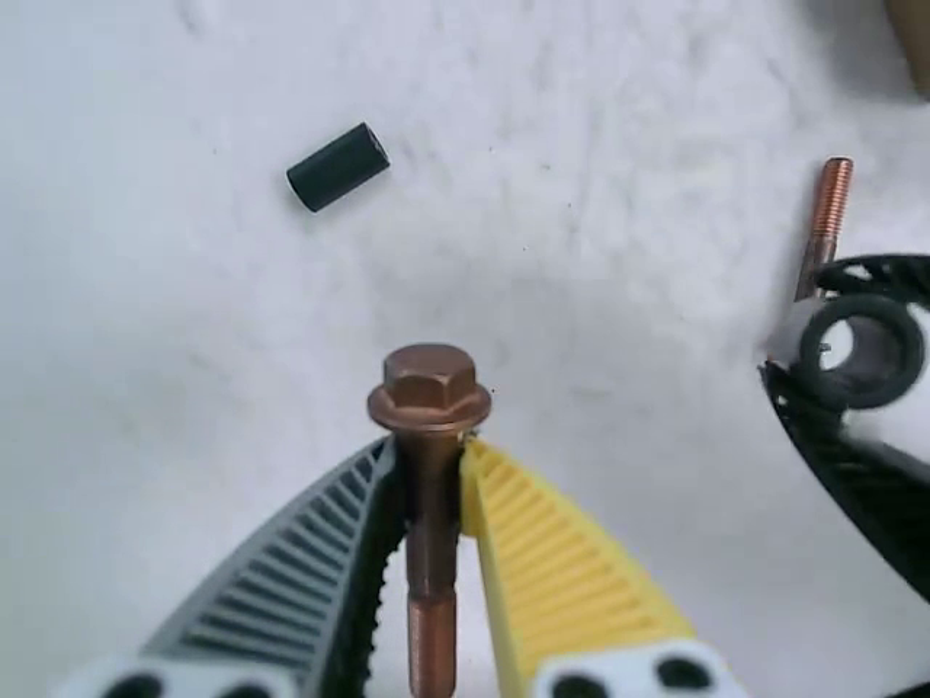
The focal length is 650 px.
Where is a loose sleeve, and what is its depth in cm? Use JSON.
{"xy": [336, 166], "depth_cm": 25.3}
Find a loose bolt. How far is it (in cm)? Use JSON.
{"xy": [824, 217], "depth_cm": 24.5}
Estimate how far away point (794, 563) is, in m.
0.255
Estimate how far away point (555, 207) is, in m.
0.262
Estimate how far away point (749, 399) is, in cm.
25.5
